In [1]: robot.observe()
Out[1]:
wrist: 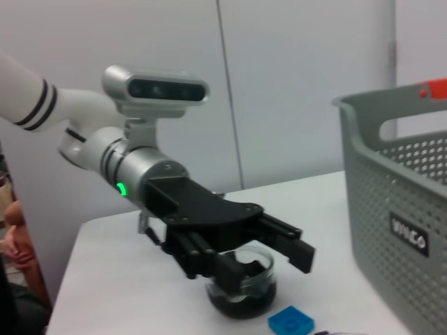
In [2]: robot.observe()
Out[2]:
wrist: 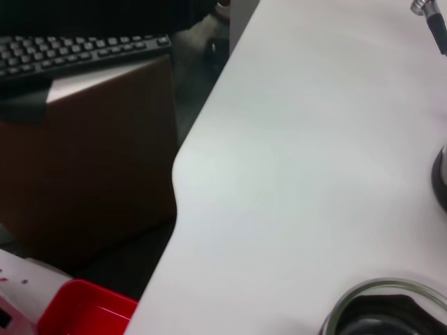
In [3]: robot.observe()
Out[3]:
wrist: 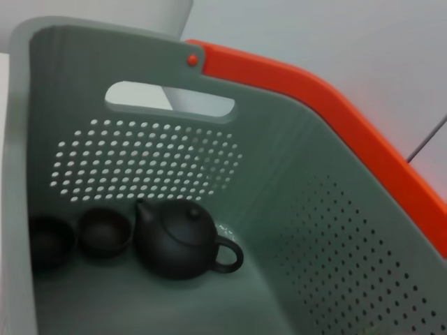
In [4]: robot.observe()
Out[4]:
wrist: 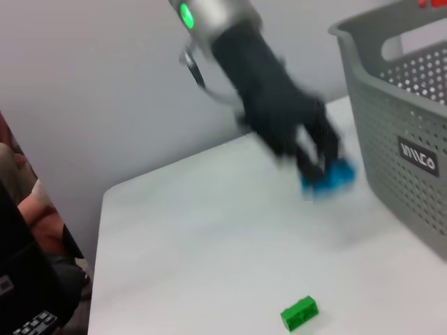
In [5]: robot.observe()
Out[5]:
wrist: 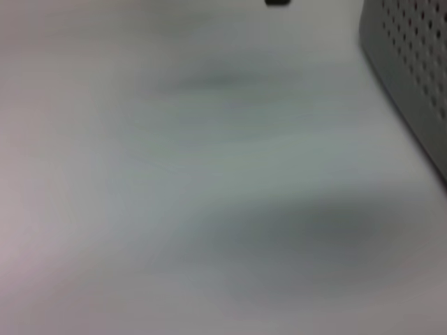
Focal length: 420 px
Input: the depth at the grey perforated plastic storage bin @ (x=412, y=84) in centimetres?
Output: The grey perforated plastic storage bin @ (x=412, y=84) sits about 26.5 centimeters away.
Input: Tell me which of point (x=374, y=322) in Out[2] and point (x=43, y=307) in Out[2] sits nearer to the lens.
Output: Point (x=374, y=322) in Out[2], I think.
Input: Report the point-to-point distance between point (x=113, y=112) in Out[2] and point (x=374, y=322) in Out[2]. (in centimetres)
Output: My estimate is 55.8 centimeters.
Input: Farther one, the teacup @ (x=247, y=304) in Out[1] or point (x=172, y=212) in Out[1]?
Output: It would be the teacup @ (x=247, y=304) in Out[1].
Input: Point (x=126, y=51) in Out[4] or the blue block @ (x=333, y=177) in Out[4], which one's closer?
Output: The blue block @ (x=333, y=177) in Out[4] sits closer.
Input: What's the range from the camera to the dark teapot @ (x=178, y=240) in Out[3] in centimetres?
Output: I'd estimate 36.6 centimeters.
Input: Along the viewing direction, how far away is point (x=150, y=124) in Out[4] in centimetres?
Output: Roughly 74.5 centimeters.
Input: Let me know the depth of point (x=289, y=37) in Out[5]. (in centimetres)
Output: Maybe 35.4 centimeters.
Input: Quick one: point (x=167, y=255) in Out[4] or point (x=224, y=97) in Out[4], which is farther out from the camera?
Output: Point (x=224, y=97) in Out[4] is the more distant one.
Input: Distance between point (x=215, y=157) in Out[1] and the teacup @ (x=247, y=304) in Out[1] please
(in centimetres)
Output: Roughly 38.3 centimeters in a straight line.
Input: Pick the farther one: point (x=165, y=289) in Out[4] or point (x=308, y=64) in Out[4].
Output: Point (x=308, y=64) in Out[4] is deeper.
